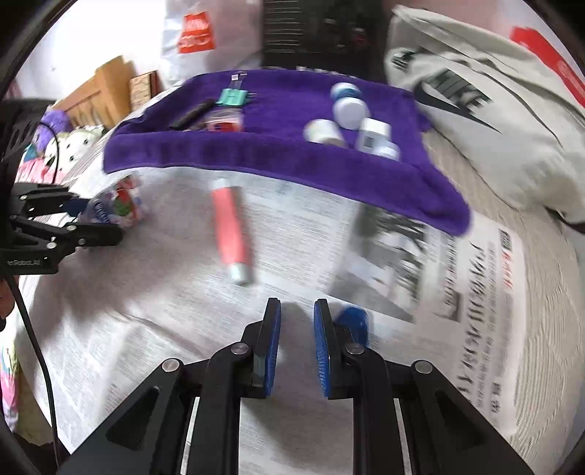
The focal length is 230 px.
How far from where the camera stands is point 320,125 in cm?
17.4

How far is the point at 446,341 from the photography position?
11.4 centimetres

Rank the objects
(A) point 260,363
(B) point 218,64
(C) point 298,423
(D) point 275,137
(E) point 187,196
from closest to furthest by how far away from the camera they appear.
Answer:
(A) point 260,363 < (C) point 298,423 < (D) point 275,137 < (E) point 187,196 < (B) point 218,64

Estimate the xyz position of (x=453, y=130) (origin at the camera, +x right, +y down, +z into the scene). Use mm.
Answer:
(202, -154, 210)

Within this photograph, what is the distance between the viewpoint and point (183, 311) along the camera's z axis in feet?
0.399

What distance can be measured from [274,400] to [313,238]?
0.104 meters

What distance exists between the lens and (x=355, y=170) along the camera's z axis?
5.92 inches

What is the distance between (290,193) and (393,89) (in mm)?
228

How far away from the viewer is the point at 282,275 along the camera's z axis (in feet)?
0.457

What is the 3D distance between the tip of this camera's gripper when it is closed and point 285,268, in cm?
2.9

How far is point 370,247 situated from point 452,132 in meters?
0.225

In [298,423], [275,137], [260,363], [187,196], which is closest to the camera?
[260,363]

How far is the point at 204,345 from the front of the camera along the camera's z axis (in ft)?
0.360

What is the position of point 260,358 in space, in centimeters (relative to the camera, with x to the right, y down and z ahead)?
(-1.3, 3.9, 7.2)

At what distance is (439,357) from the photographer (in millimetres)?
108

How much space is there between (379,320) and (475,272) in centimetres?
9.4

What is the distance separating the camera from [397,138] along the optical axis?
19.4 centimetres

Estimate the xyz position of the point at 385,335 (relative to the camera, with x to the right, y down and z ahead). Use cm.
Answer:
(5.2, 5.2, 11.9)

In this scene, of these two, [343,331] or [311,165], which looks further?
[311,165]

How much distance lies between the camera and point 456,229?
0.149 meters

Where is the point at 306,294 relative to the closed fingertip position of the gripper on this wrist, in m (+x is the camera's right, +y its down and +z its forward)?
(0.004, -0.009, 0.004)

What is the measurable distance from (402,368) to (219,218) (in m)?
0.139

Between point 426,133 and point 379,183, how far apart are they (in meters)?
0.189

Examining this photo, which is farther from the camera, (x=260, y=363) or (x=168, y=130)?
(x=168, y=130)

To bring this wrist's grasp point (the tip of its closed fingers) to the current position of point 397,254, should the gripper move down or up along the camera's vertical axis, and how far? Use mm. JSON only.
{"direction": "up", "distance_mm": 33}

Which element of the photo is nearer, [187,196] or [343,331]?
[343,331]

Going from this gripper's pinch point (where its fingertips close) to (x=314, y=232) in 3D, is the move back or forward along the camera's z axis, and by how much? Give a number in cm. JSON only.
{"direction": "forward", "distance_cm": 2.6}
